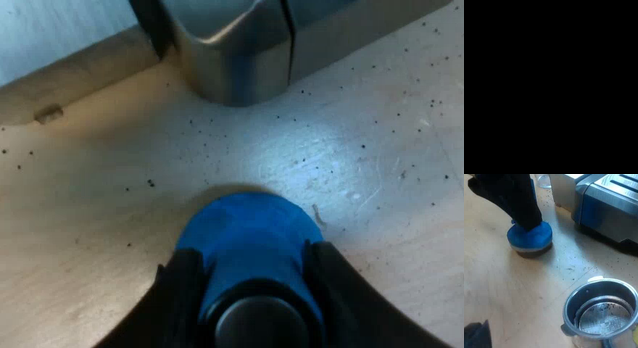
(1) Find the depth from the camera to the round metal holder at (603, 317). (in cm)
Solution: roughly 24.2cm
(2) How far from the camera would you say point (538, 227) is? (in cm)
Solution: roughly 33.0cm
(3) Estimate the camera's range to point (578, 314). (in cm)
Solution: roughly 24.4cm
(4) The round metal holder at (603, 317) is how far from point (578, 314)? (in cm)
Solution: roughly 2.1cm
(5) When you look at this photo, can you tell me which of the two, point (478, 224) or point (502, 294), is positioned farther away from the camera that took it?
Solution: point (478, 224)
